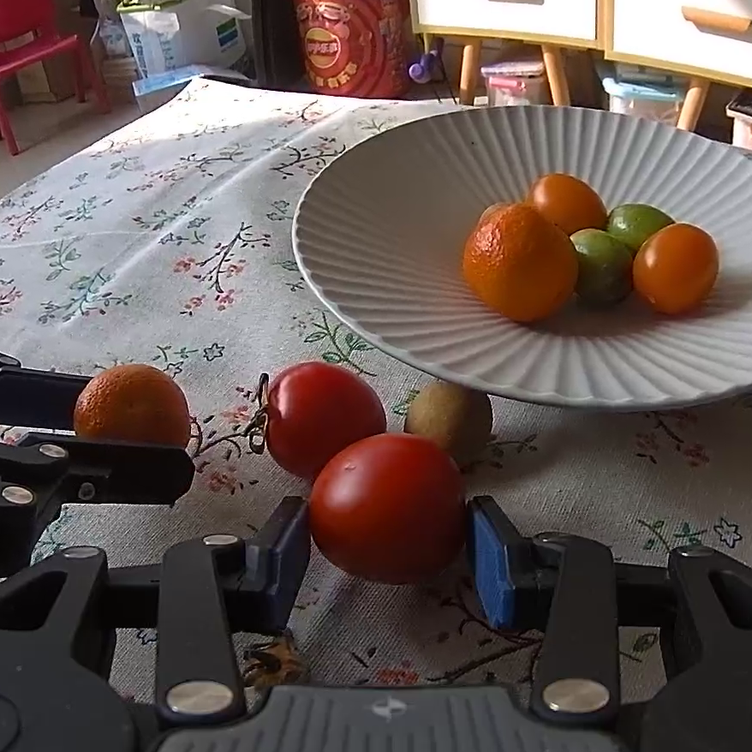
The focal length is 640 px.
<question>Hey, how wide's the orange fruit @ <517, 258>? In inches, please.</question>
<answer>1.6</answer>
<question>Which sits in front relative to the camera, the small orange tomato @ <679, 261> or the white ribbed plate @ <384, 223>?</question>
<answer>small orange tomato</answer>
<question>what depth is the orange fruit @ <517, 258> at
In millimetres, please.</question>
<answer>210</answer>
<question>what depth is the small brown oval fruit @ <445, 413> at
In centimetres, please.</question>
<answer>18.0</answer>
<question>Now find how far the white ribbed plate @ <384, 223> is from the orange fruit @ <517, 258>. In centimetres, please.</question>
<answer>6.5</answer>
